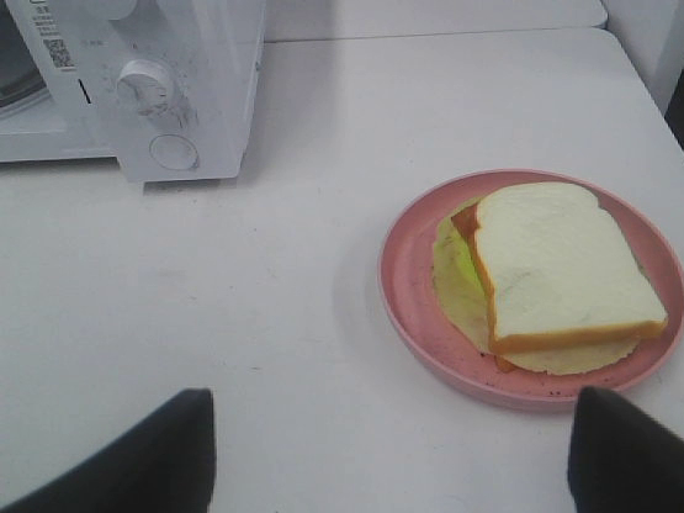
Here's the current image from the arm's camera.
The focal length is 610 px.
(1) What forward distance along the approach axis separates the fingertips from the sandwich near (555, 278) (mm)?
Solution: 270 millimetres
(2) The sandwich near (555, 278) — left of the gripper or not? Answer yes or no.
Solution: No
